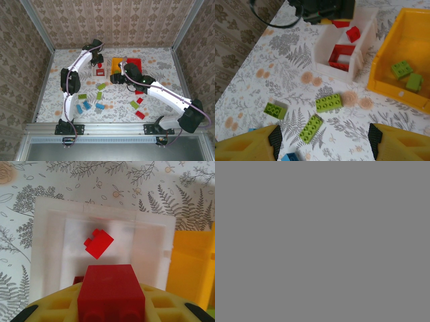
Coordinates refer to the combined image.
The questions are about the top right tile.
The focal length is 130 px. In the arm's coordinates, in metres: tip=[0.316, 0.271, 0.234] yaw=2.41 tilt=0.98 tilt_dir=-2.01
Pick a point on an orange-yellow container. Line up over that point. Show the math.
Orange-yellow container: at (382, 77)
Spot straight below the gripper: (365, 141)
Offset right in the image ≈ 0.060 m
Offset up in the image ≈ 0.135 m
Image right, in the arm's axes = (cos(yaw), sin(yaw)) = (cos(2.41), sin(2.41)) = (-0.744, 0.668)
Image up, in the arm's axes = (-sin(yaw), cos(yaw)) = (-0.668, -0.744)
Move = offset right · image right + offset up · image up = 0.060 · (-0.744, 0.668) + 0.135 · (-0.668, -0.744) = (-0.135, -0.060) m
Goal = tip + move = (0.316, 0.271) + (-0.135, -0.060) = (0.181, 0.211) m
Length of the move = √((-0.135)² + (-0.060)²) = 0.148 m
Lined up already (within 0.02 m)? 0.148 ≥ 0.02, so no
